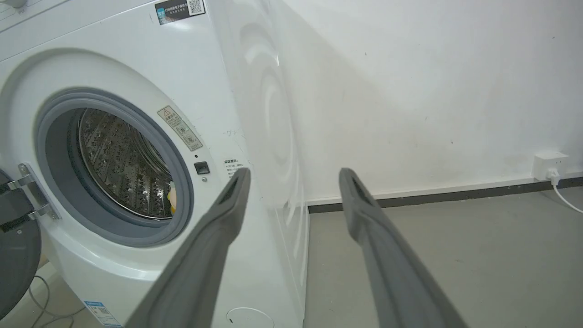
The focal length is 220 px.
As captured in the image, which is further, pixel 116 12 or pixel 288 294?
pixel 288 294

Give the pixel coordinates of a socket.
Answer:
(550,165)

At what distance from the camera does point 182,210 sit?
0.425 meters

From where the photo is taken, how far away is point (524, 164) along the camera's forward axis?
785 millimetres

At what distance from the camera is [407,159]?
82.6 cm

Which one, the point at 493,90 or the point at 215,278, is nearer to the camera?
the point at 215,278

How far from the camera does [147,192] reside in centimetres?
74.7

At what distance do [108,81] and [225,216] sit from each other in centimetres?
40.0

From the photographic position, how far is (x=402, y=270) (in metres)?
0.067

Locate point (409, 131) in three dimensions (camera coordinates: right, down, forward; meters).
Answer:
(0.424, -0.111, 0.791)

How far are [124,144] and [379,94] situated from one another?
878mm

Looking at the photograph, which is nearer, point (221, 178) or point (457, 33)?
point (221, 178)

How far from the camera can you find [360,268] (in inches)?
27.13

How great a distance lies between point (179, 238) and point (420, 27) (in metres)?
0.871

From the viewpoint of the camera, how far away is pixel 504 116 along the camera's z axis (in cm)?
73.4

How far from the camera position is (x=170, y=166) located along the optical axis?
1.260 ft

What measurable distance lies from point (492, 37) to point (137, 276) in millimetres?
1172

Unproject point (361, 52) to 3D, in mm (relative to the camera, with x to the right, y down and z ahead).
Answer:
(230, -354, 716)
